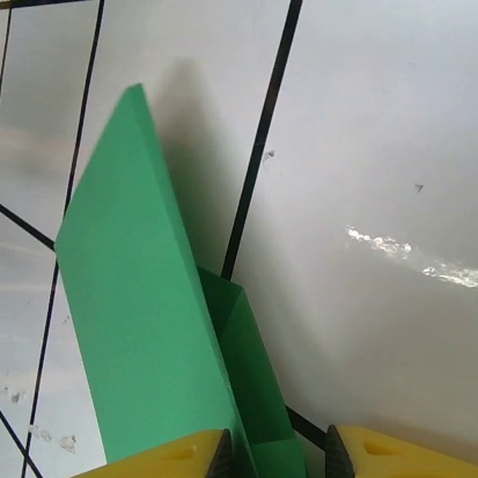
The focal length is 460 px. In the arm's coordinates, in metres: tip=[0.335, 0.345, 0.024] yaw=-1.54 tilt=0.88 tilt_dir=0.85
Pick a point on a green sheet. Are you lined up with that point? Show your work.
Green sheet: at (161, 384)
Spot straight below the gripper: (289, 448)
Offset right in the picture ≈ -0.040 m
Offset up in the picture ≈ 0.011 m
Picture right, in the arm's axes = (cos(yaw), sin(yaw)) = (cos(-1.54), sin(-1.54)) = (0.031, -1.000)
Picture up, in the arm's axes = (-sin(yaw), cos(yaw)) = (1.000, 0.031)
Move = offset right × picture right + offset up × picture up = -0.040 × (0.031, -1.000) + 0.011 × (1.000, 0.031) = (0.010, 0.040) m
New position = tip + move = (0.335, 0.345) + (0.010, 0.040) = (0.345, 0.385) m
Length of the move = √(0.010² + 0.040²) = 0.041 m
Lined up (within 0.02 m)? 0.041 ≥ 0.02, so no
